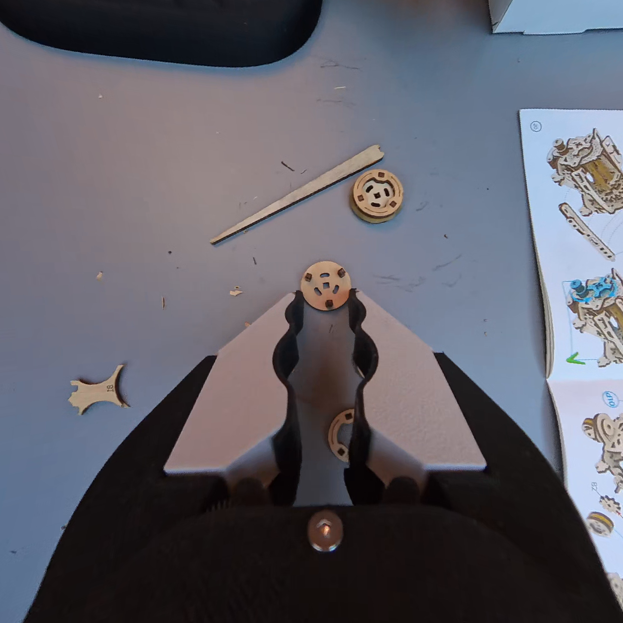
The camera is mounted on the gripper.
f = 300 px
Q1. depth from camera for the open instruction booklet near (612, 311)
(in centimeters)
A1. roughly 14.8cm

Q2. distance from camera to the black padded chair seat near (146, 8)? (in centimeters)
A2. roughly 16.1cm

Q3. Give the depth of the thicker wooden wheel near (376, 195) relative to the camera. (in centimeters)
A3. roughly 16.1cm

